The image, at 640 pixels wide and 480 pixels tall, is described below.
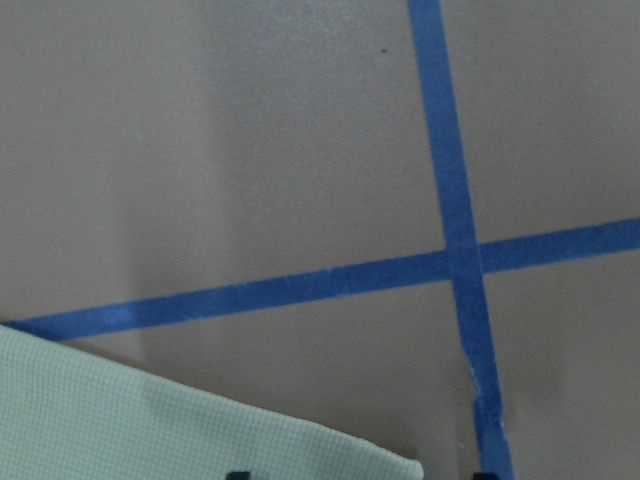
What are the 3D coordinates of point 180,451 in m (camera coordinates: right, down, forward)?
(-0.049, 0.074, 0.160)

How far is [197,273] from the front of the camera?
0.16 meters

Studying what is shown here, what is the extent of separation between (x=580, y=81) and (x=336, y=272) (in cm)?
9.9

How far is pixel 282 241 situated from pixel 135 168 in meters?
0.06

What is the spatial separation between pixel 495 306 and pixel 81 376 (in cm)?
14.5

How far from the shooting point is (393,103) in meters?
0.15

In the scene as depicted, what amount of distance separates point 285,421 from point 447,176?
9.8 centimetres

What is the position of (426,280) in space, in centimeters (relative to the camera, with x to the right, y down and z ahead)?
(3.5, 1.4, 15.5)

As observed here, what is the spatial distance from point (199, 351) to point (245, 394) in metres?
0.02

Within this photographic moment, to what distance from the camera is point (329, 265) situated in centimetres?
15.8

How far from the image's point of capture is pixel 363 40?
0.15 meters

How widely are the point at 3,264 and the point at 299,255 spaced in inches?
4.31

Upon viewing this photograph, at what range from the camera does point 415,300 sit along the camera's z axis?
156mm

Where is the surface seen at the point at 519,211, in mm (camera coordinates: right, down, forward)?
(65, -9, 151)

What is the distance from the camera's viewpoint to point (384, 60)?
0.15 meters

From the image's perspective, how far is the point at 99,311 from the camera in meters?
0.17

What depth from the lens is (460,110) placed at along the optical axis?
0.495ft

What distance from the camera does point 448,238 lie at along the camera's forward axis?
0.15 metres
